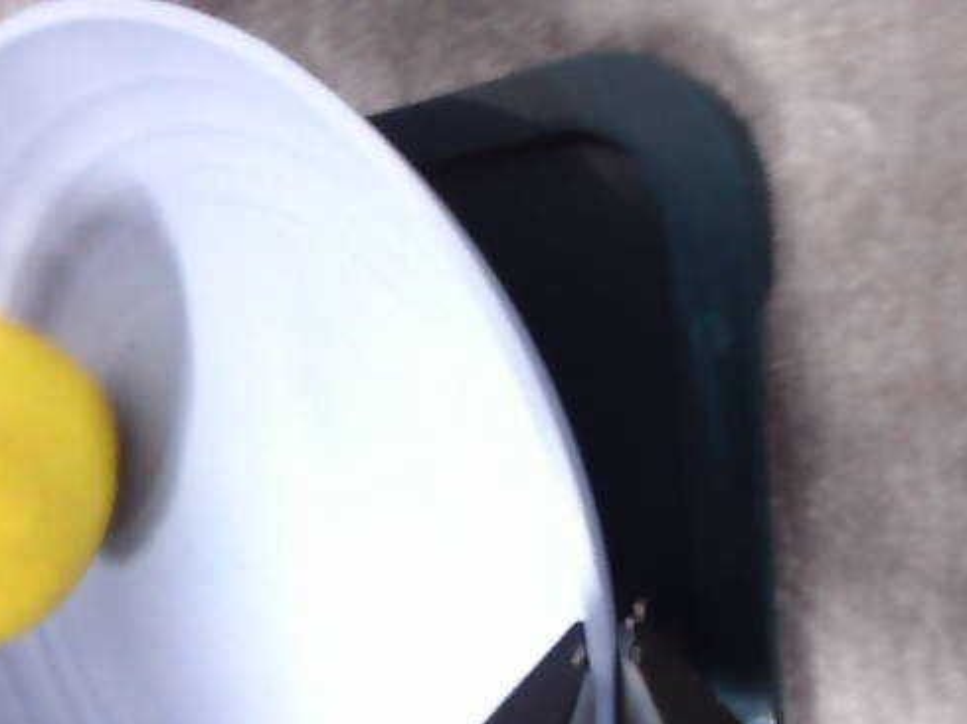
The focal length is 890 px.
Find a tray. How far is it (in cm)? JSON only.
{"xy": [675, 398], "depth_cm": 13.5}
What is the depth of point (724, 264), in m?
0.126
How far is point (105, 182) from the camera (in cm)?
16.6
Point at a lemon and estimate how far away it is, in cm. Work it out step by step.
Position in the image: (28, 485)
Edge pixels: (39, 337), (39, 622)
Apparent span = 622 - 337 = 285 px
True span ~ 5.5 cm
Depth = focal length * true span / apparent span = 890 * 5.5 / 285 = 17.2 cm
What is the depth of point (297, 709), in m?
0.191
